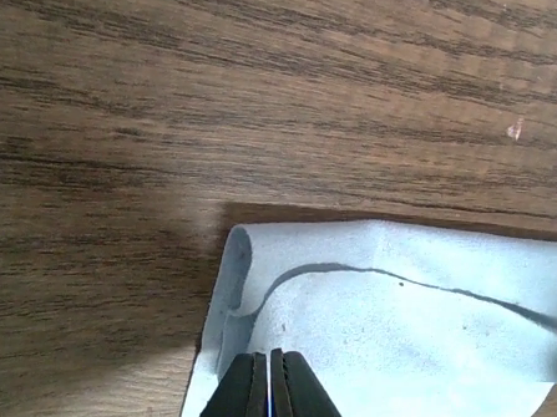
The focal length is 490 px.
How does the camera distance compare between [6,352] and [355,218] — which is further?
[355,218]

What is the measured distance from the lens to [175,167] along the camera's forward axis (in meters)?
0.091

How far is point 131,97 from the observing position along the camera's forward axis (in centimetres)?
8.4

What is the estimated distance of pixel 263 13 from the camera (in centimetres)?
8.9

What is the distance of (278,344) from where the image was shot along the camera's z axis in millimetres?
110

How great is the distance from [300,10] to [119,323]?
0.070 m

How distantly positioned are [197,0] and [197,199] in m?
0.036

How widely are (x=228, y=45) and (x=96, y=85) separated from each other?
0.080 feet

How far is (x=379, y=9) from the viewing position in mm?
99

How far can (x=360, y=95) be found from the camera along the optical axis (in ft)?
0.339

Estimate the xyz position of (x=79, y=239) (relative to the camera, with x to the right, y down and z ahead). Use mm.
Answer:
(-36, 6, 87)

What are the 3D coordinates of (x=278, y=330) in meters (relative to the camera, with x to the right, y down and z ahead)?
(0.000, 0.027, 0.108)

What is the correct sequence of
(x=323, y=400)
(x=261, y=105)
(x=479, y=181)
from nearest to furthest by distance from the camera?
1. (x=323, y=400)
2. (x=261, y=105)
3. (x=479, y=181)

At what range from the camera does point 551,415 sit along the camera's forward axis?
7.12 inches

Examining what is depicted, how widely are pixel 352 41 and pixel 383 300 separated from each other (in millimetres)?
62

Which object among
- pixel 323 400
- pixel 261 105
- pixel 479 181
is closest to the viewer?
pixel 323 400

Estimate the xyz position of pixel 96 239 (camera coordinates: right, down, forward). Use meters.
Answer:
(-0.033, 0.006, 0.088)

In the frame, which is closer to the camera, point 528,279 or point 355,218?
point 355,218

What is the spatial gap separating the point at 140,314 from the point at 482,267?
0.300 ft

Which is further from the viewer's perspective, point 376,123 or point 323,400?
point 376,123

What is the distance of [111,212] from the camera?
8.8 centimetres

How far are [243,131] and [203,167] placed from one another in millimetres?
10

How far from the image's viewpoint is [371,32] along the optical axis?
100mm
